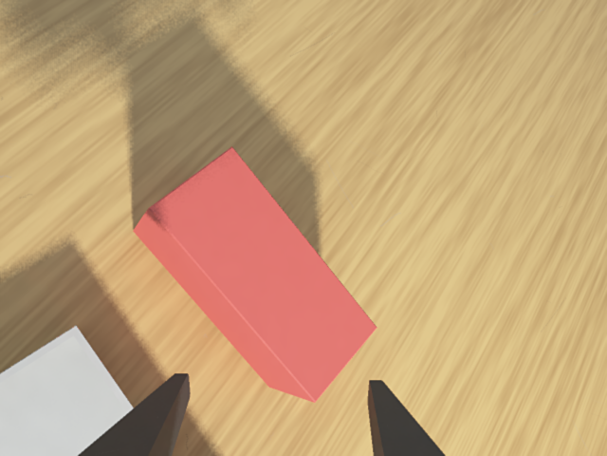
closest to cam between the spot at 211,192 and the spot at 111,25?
The closer one is the spot at 211,192.
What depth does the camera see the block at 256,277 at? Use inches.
I'd say 7.9 inches.
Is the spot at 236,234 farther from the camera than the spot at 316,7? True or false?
false
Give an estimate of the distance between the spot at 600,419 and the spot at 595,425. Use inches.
That's roughly 0.3 inches.
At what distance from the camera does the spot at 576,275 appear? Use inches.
Around 15.0 inches.
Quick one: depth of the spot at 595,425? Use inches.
14.1 inches, roughly.
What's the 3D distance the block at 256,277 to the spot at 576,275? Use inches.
Around 11.9 inches, point to point.
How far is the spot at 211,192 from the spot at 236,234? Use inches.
About 0.8 inches, straight-line.
